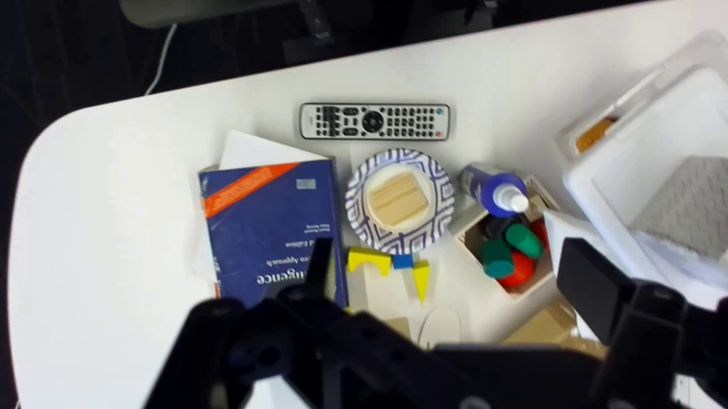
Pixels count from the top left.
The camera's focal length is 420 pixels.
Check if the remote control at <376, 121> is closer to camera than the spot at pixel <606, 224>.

Nope

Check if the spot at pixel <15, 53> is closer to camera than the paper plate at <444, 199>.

Nope

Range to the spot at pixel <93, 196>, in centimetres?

Roughly 61.0 centimetres.

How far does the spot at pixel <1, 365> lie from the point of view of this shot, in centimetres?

Maybe 144.8 centimetres.

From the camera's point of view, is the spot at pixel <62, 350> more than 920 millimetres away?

Nope

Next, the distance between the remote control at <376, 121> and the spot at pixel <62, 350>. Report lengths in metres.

Close to 0.601 metres.

